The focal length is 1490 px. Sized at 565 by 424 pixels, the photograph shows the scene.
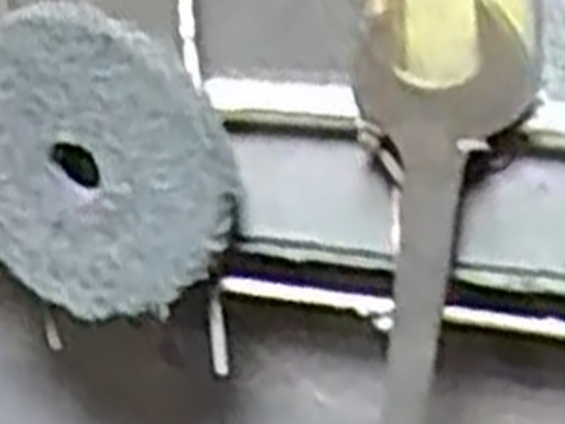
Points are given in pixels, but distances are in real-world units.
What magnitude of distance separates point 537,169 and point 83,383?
22.1 cm

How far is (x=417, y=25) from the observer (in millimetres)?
365

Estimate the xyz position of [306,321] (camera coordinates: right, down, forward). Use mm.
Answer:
(7, 34, 461)

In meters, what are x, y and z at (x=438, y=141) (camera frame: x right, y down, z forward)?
(0.038, -0.017, 0.371)

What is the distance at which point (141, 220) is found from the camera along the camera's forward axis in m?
0.402

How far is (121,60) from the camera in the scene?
0.385 m

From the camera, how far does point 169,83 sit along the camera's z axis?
0.379 metres

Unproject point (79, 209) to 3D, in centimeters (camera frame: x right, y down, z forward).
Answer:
(-5.6, -0.1, 41.1)

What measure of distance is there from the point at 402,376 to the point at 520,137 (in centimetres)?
7.4

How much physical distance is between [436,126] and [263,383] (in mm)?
149

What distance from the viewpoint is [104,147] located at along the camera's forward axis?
0.400m

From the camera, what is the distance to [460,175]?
367mm

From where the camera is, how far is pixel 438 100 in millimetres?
367

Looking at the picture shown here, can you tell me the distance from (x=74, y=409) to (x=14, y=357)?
0.029 metres

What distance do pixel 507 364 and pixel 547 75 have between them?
11.0 cm

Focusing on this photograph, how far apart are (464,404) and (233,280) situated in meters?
0.092

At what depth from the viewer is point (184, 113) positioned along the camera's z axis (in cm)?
38.1

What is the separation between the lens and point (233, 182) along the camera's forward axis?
394mm
